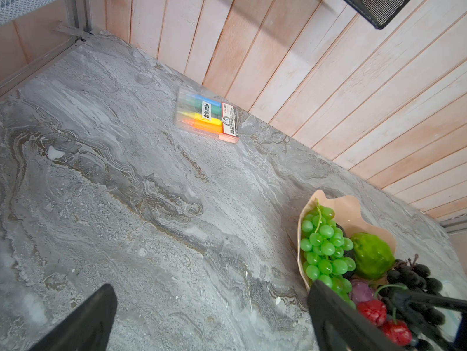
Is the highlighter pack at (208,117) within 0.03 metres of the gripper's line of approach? Yep.
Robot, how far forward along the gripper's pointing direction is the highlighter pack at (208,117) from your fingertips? 34.8 centimetres.
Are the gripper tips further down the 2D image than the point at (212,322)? Nope.
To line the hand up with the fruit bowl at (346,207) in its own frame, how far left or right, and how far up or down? Right: 25.4 centimetres, down: 12.4 centimetres.
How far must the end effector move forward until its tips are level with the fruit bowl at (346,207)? 24.6 centimetres.
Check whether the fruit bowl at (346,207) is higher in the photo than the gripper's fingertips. Yep.
